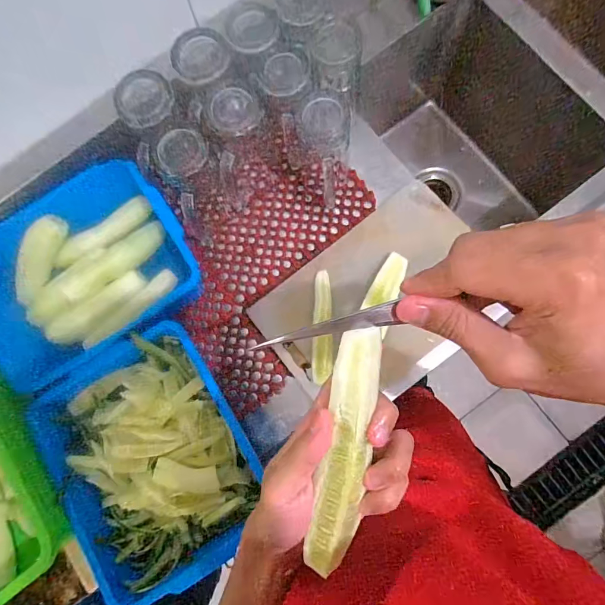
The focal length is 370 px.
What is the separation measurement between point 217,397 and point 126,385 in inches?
5.09

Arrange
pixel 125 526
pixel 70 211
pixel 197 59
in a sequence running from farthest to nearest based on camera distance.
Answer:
pixel 70 211 → pixel 197 59 → pixel 125 526

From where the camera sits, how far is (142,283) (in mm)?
601

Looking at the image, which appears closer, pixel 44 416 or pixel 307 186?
pixel 44 416

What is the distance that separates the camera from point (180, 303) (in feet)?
1.709

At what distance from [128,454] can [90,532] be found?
10.4cm

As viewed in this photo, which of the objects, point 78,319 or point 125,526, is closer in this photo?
point 125,526

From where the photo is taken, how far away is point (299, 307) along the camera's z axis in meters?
0.578

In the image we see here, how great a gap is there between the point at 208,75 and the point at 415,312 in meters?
0.492

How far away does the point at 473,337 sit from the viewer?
186 millimetres

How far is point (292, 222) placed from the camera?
2.088 feet

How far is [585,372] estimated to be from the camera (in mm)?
162

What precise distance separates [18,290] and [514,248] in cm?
66.3

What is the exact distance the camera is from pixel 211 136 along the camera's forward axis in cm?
51.8

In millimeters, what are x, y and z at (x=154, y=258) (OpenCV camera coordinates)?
(-232, -66, 605)

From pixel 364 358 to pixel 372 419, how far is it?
0.044 meters

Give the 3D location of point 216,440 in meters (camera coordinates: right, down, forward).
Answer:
(-0.115, 0.186, 0.485)

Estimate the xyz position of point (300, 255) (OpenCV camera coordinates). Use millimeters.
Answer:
(-2, -74, 624)

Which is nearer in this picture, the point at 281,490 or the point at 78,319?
the point at 281,490

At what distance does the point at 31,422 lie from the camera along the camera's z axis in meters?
0.495

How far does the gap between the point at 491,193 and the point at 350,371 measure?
2.907ft

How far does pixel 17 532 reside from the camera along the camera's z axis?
508 mm

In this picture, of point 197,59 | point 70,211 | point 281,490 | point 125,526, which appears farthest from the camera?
point 70,211
